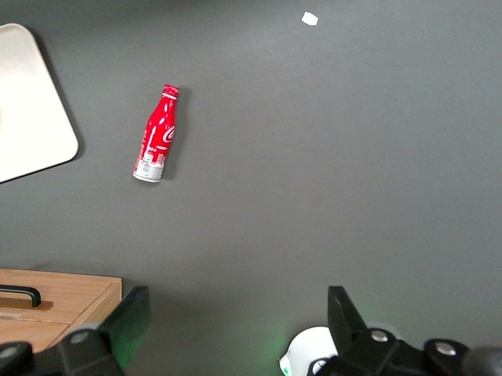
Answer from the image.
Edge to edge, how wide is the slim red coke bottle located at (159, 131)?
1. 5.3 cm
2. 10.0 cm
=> 1. 5.3 cm
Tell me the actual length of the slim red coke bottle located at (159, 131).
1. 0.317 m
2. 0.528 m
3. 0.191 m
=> 3. 0.191 m
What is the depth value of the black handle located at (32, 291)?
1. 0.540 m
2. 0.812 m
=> 1. 0.540 m
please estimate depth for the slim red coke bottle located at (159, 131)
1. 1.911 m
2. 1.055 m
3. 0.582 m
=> 3. 0.582 m
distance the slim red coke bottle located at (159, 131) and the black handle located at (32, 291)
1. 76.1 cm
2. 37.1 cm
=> 2. 37.1 cm
